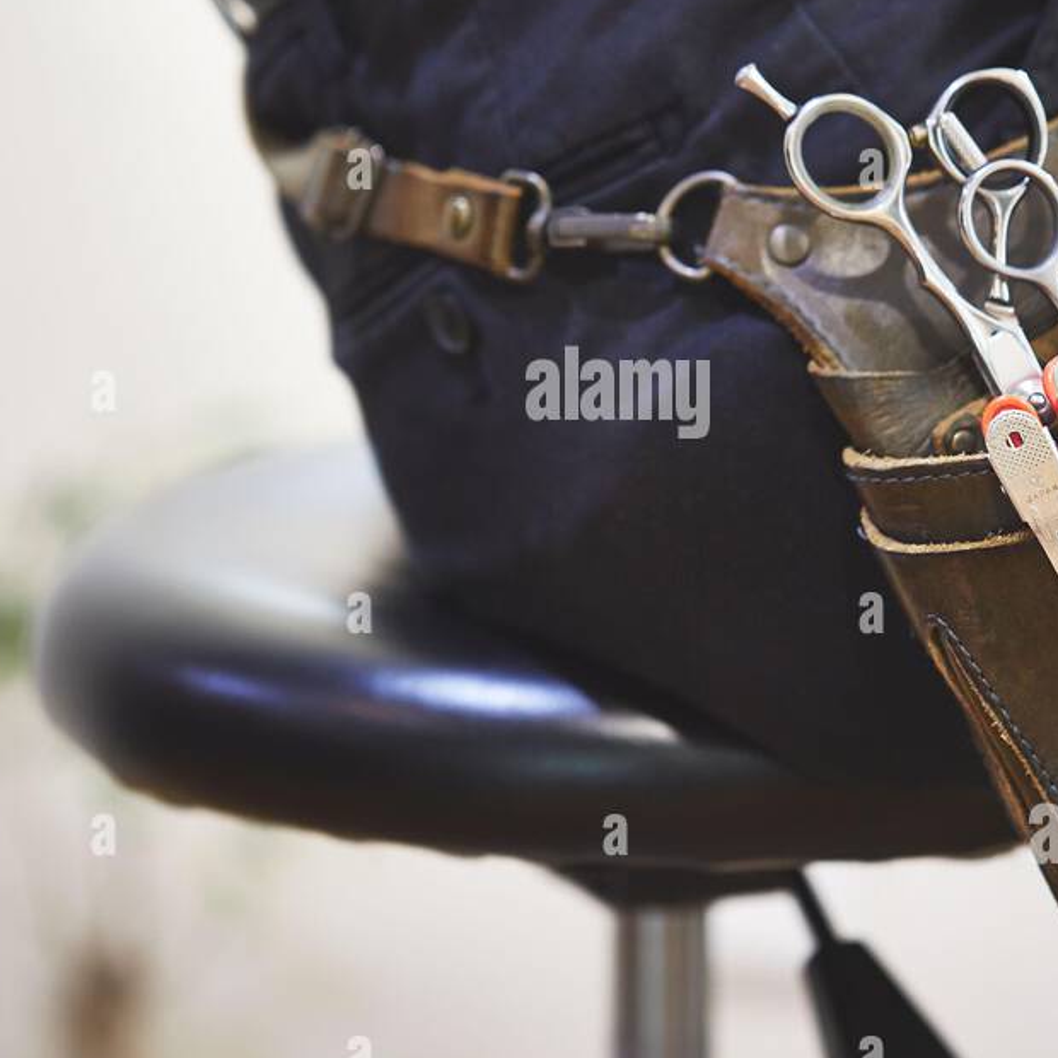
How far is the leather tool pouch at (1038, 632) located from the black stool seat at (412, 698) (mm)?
179 millimetres
